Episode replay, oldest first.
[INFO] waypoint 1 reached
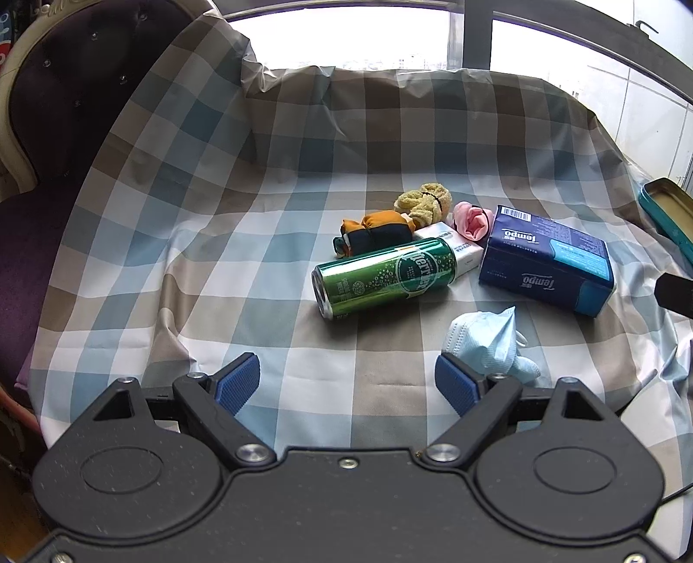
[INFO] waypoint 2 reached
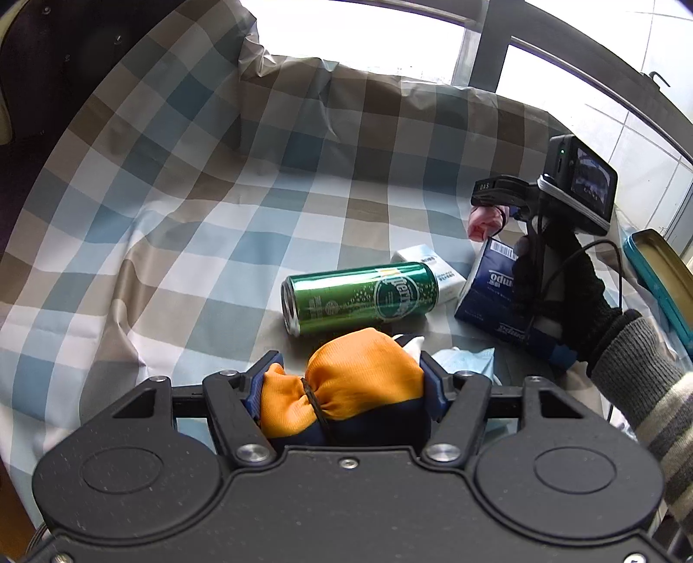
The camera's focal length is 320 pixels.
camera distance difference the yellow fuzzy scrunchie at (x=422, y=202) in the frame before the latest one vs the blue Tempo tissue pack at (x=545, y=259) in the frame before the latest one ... 0.114 metres.
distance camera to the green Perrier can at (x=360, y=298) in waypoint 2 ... 0.276 metres.
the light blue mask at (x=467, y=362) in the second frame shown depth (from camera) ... 0.242 metres.
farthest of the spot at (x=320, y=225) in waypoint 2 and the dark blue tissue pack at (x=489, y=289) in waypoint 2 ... The spot at (x=320, y=225) in waypoint 2.
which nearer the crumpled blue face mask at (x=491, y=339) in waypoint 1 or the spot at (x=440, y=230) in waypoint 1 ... The crumpled blue face mask at (x=491, y=339) in waypoint 1.
